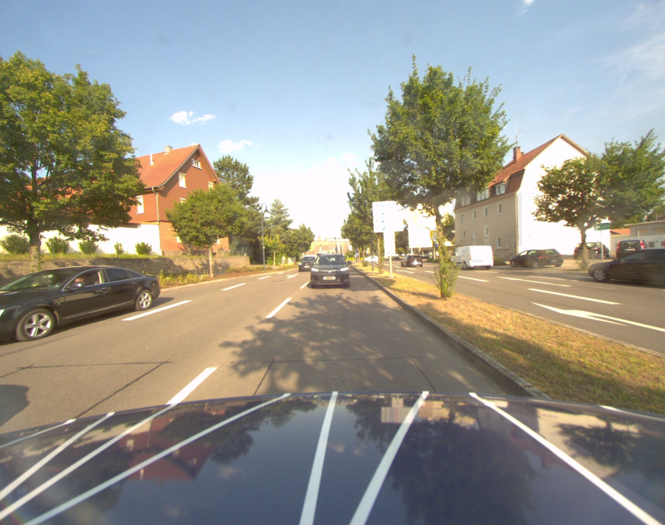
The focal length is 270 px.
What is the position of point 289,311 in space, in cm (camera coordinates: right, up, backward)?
(-131, -148, -810)

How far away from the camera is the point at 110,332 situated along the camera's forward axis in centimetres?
649

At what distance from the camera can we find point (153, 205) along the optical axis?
26.2 metres

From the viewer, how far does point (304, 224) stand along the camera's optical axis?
45685 millimetres

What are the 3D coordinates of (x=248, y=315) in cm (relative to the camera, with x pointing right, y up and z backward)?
(-244, -153, -789)

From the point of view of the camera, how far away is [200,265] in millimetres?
26924

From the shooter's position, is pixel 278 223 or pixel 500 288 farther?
pixel 278 223

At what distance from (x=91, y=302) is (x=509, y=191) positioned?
33.3 m

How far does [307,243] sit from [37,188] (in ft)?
112

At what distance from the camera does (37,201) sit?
10.0 metres

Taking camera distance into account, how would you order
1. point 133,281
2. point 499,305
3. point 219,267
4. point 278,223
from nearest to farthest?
1. point 499,305
2. point 133,281
3. point 219,267
4. point 278,223

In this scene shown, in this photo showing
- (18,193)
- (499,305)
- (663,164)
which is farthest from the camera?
(663,164)

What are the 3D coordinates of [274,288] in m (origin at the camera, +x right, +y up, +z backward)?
(-3.04, -1.37, -14.18)

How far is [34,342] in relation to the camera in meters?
5.51

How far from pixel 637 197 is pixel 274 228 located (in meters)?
41.5

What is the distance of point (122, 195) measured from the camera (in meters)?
10.2

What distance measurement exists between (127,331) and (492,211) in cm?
3428

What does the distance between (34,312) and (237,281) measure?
13688 mm

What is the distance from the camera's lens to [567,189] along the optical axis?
17.9 meters

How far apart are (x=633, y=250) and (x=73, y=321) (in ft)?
108

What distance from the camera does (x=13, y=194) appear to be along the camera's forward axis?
8.59m

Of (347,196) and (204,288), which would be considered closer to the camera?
(204,288)

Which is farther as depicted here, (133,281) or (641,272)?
(641,272)
